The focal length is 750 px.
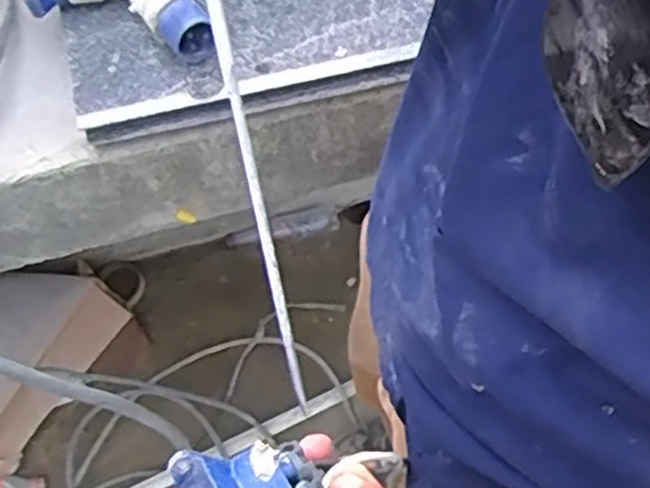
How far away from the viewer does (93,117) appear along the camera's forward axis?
65.5 cm

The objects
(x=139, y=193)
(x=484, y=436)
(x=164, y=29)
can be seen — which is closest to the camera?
(x=484, y=436)

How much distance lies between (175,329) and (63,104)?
708mm

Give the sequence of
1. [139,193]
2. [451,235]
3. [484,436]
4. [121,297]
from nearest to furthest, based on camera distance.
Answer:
[451,235] → [484,436] → [139,193] → [121,297]

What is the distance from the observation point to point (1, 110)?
70.3 centimetres

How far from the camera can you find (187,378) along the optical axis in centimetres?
131.0

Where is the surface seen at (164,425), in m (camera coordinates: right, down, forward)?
(-0.172, 0.196, 0.828)

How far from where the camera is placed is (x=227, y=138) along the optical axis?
0.70 meters

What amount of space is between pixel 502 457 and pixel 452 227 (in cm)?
11.9

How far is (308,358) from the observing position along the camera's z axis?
4.285ft

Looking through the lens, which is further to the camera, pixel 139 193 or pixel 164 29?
pixel 139 193

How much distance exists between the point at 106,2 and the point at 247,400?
749 millimetres

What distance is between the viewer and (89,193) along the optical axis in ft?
2.34

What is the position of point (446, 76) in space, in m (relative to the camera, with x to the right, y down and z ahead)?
(0.054, -0.073, 0.329)

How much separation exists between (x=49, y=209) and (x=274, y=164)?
0.696ft

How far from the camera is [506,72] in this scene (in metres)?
0.27

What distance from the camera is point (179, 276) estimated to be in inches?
56.43

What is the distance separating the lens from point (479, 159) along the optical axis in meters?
0.28

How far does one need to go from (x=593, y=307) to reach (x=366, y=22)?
50.6 cm

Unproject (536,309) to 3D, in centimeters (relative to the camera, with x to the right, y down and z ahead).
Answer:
(7.6, 2.3, 26.6)

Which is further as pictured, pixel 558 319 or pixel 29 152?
pixel 29 152
